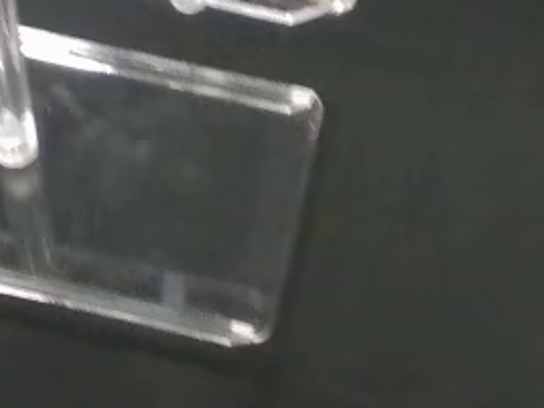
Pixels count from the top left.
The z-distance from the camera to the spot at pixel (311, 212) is 41.9 cm.
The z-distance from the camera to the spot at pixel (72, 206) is 41.1 cm.
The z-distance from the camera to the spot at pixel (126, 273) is 40.2 cm.
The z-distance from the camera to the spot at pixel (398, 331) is 40.3 cm.
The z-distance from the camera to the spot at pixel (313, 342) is 39.9 cm.
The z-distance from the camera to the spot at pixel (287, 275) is 40.8 cm.
